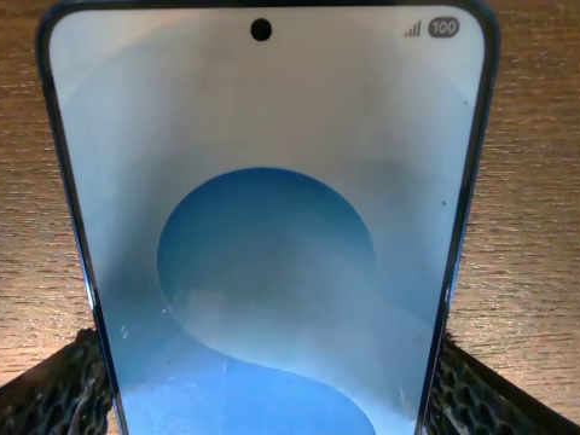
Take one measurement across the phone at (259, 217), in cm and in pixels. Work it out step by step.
Real span ≈ 7.5 cm
Edge pixels: (73, 217), (465, 217)
Span in pixels = 465 - 73 = 392 px
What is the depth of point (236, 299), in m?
0.08
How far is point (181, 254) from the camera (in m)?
0.08
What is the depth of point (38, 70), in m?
0.07
